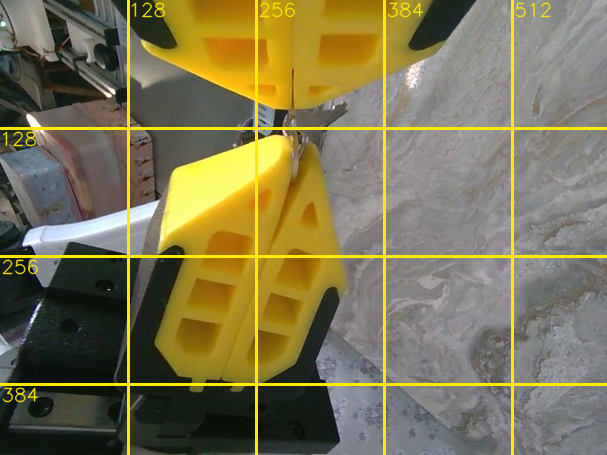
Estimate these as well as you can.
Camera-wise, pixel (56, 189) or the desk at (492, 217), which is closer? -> Between pixel (56, 189) and the desk at (492, 217), the one closer to the camera is the desk at (492, 217).
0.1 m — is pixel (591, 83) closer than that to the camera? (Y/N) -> N.
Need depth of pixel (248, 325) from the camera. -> Pixel (248, 325) has a depth from the camera of 0.097 m.
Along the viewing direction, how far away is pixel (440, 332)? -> From where the picture was taken, pixel (440, 332) is about 0.492 m away.
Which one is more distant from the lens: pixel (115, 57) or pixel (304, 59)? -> Of the two, pixel (115, 57) and pixel (304, 59), the farther is pixel (115, 57).
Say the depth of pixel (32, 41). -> Judging by eye, pixel (32, 41) is 0.843 m from the camera.
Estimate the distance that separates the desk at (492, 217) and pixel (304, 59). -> The 3D distance between the desk at (492, 217) and pixel (304, 59) comes to 0.367 m.
